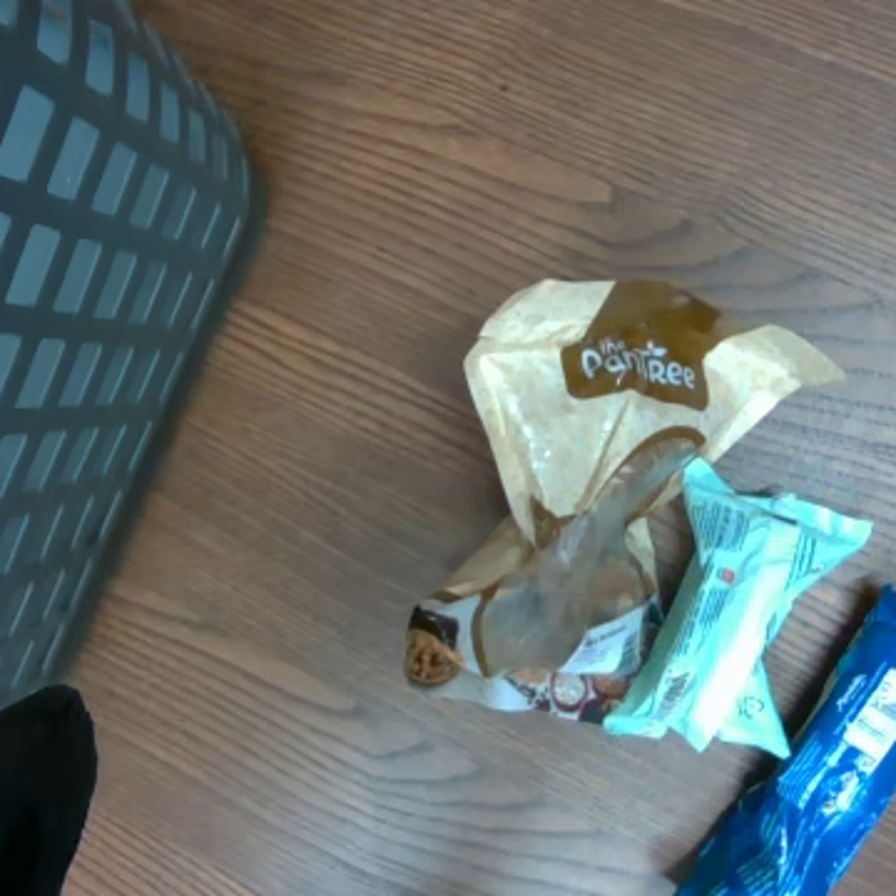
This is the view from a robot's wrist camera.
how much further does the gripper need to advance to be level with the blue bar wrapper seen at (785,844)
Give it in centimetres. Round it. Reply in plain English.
Looking down the gripper's axis, the fingertips are behind the blue bar wrapper seen at (785,844) by 16 centimeters.
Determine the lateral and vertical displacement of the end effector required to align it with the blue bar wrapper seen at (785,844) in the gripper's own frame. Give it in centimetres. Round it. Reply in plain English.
Aiming the tool tip at the blue bar wrapper seen at (785,844) without moving forward requires 12 centimeters right and 23 centimeters down.
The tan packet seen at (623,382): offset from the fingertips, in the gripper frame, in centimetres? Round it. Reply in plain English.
Measured from the fingertips in the gripper's frame, the tan packet seen at (623,382) lies 4 centimeters right, 4 centimeters down and 22 centimeters forward.
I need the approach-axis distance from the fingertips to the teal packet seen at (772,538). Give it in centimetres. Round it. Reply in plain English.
For the fingertips to be even with the teal packet seen at (772,538), the arm must advance 21 centimeters.
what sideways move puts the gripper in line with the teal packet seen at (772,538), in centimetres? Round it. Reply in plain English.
Lining my fingers up with the teal packet seen at (772,538) takes a sideways move of 11 centimeters right.
